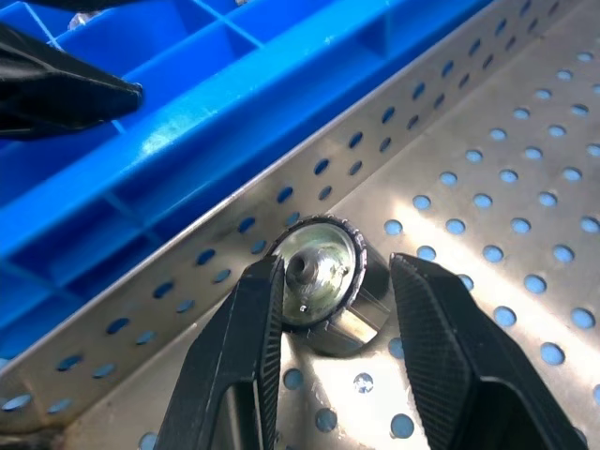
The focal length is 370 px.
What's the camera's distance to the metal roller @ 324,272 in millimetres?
The distance between the lens and the metal roller @ 324,272 is 102 mm.
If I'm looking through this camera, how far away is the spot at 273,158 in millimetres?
Along the camera's viewing axis, the spot at 273,158 is 120 mm out.
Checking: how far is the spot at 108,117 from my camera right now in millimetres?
The distance between the lens and the spot at 108,117 is 96 mm.
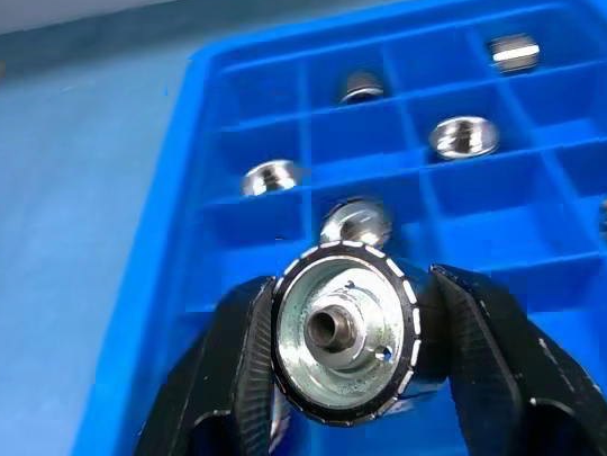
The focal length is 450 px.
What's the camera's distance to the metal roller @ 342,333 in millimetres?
The distance between the lens and the metal roller @ 342,333 is 87 mm.
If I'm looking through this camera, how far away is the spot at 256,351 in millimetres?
Along the camera's viewing axis, the spot at 256,351 is 79 mm out.
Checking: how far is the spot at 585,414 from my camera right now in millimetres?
The distance between the lens and the spot at 585,414 is 59 mm.
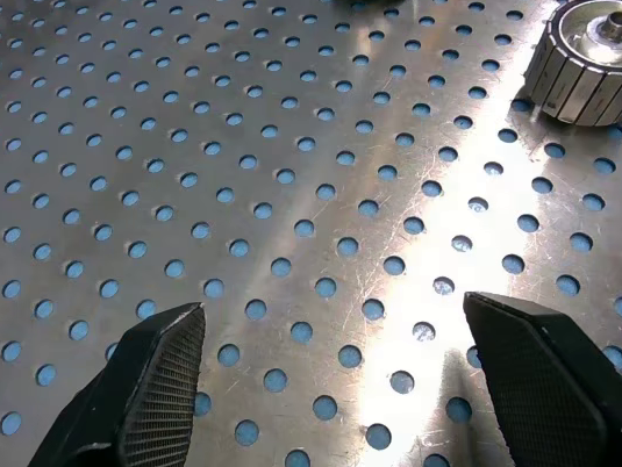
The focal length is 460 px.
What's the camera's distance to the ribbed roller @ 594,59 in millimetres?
The distance between the lens and the ribbed roller @ 594,59 is 136 mm.
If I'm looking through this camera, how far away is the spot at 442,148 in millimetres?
Along the camera's viewing axis, the spot at 442,148 is 150 mm out.
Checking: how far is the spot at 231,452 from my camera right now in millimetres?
The distance between the lens and the spot at 231,452 is 108 mm.
